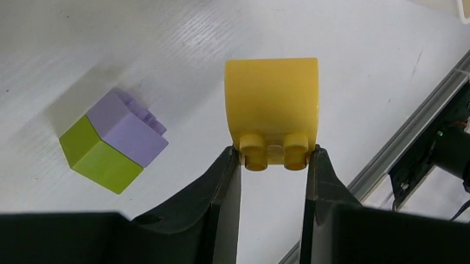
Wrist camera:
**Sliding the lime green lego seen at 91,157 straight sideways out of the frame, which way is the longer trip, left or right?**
Right.

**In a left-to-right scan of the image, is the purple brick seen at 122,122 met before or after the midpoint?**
Before.

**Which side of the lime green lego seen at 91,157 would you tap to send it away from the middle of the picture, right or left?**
Right.

